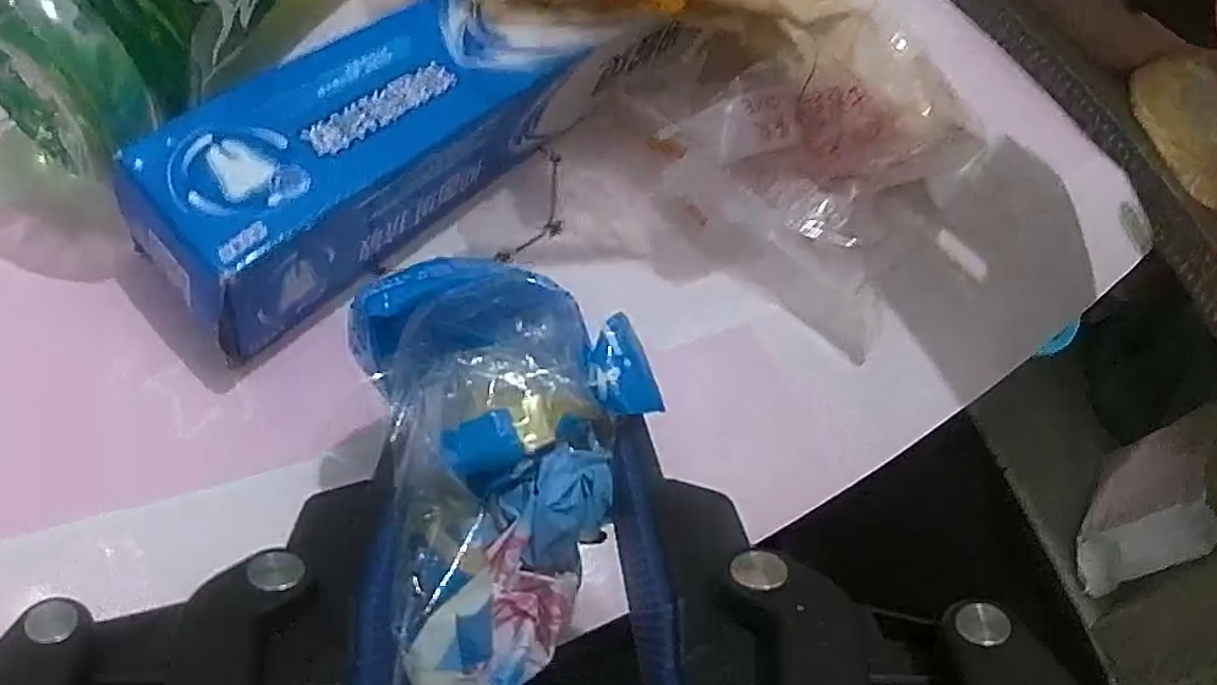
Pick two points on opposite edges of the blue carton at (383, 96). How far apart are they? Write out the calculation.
True size ≈ 5.2 cm
Edges: (342, 38), (459, 203)
Size in the image = sqrt((459 - 342)^2 + (203 - 38)^2) = 202 px
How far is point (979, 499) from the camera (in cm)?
17.8
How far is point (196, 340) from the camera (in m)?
0.162
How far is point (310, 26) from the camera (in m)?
0.240
